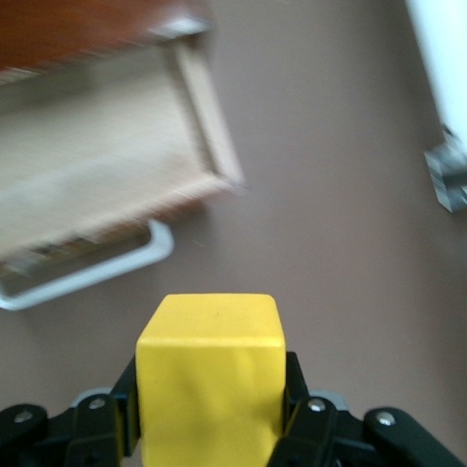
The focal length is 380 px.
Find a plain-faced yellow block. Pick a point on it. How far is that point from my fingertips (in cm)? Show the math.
Where the fingertips would meet: at (218, 372), depth ≈ 16.4 cm
Plain-faced yellow block: at (209, 352), depth ≈ 12.5 cm
Ahead = object depth − fingertip depth = 12.5 − 16.4 = -3.9 cm
Right of the fingertips ≈ -0.1 cm
Down from the fingertips ≈ -2.1 cm
Total distance = √(ahead² + right² + down²) = √((-3.9)² + (-0.1)² + (-2.1)²) = 4.4 cm
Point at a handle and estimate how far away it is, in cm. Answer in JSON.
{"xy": [160, 247], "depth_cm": 37.2}
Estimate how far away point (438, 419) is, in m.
0.574
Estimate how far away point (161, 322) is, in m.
0.141
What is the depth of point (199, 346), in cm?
12.5
